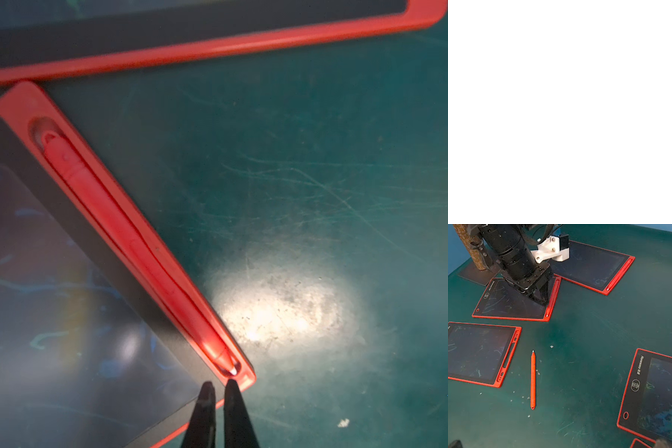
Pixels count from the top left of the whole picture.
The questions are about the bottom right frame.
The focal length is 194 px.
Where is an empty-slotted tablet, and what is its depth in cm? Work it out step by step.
Position in the image: (468, 354)
Edge pixels: (464, 381), (475, 323)
Size in pixels = √((475 − 464)² + (381 − 323)²) = 59 px
True size ≈ 14.8 cm
Distance from the camera = focal length × true size ÷ size in pixels = 194 × 14.8 ÷ 59 = 48.7 cm
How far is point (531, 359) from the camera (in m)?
0.417
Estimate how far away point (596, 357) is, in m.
0.389
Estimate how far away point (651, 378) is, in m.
0.346
